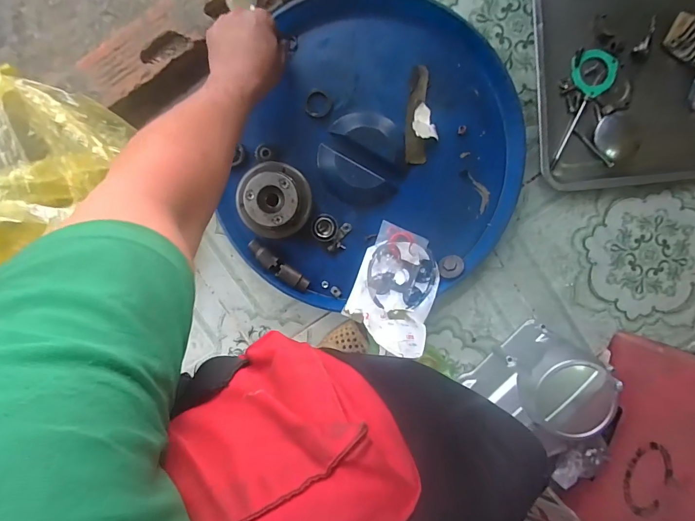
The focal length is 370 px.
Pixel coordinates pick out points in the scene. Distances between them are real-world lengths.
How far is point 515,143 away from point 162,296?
20.42 inches

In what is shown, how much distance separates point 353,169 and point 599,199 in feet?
1.254

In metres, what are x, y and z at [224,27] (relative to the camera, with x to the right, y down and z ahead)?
(-0.144, -0.272, 0.432)

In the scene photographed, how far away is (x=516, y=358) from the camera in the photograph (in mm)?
541

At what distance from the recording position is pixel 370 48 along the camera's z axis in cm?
54.1

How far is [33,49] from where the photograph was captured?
532 mm

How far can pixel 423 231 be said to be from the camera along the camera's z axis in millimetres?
574

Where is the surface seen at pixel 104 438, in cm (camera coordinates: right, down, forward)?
(-7.3, 5.3, 11.1)

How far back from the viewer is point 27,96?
1.483ft

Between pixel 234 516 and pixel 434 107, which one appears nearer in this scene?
pixel 234 516

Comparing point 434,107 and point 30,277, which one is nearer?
point 30,277

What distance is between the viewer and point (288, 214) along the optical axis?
508 mm

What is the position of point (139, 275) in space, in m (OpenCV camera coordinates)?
(-0.101, 0.007, 0.179)

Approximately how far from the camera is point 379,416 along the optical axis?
0.129m

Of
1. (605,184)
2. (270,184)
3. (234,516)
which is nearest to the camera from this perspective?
(234,516)

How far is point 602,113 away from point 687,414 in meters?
0.415

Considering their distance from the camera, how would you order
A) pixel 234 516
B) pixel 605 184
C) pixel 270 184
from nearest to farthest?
pixel 234 516, pixel 270 184, pixel 605 184

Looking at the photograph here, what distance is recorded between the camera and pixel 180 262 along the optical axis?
0.694 ft

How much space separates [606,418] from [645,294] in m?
0.219

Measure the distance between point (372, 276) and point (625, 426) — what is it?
40.7 centimetres

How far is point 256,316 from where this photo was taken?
58.6 cm

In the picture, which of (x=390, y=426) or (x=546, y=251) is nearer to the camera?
(x=390, y=426)

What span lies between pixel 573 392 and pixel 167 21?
73.0 cm
